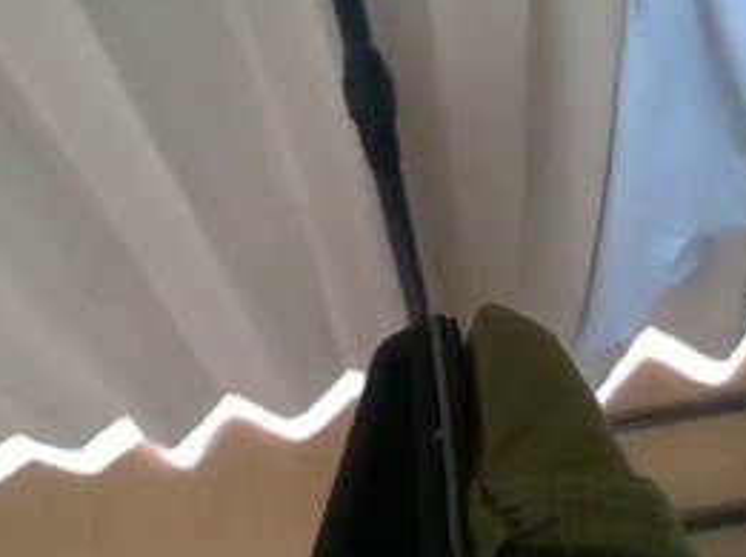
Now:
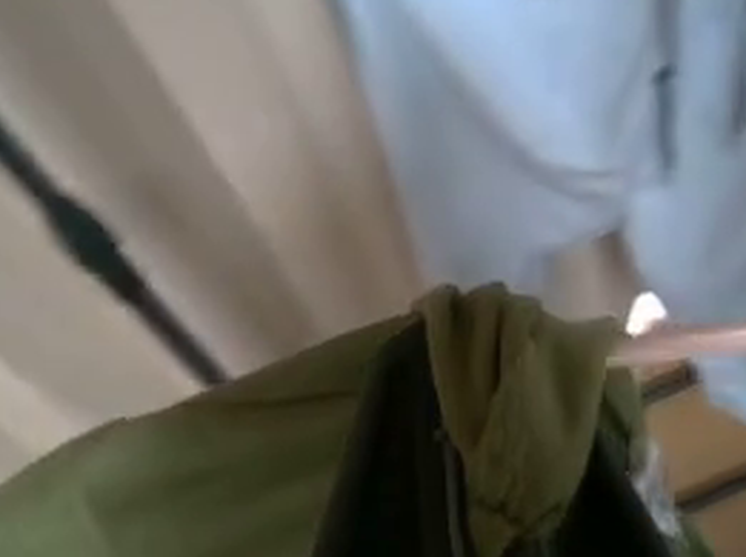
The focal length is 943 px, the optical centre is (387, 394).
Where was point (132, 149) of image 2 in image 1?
[381, 35]
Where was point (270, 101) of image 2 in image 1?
[518, 21]
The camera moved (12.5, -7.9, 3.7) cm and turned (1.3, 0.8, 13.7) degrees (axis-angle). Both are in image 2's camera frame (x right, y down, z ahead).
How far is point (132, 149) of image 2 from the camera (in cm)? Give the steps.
Same point in image 1: (381, 35)
Lens distortion: small
Corrected for the turn = (381, 35) rotated by (-1.3, -0.8, -13.7) degrees = (286, 72)
Disparity in x = 286 − 132 = 154 px
Pixels from centre = 286 − 387 = -101 px
Depth = (focal length × move right − pixels from centre × move ahead) / disparity = (943 × 12.5 − (-101) × 3.7) / 154 = (11787.5 − (-373.7)) / 154 = 12161.2 / 154 = 79.0 cm
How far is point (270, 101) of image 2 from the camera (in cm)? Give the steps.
Same point in image 1: (518, 21)
Lens distortion: small
Corrected for the turn = (518, 21) rotated by (-1.3, -0.8, -13.7) degrees = (415, 27)
Disparity in x = 415 − 270 = 145 px
Pixels from centre = 415 − 387 = 28 px
Depth = (focal length × move right − pixels from centre × move ahead) / disparity = (943 × 12.5 − 28 × 3.7) / 145 = (11787.5 − 103.6) / 145 = 11683.9 / 145 = 80.6 cm
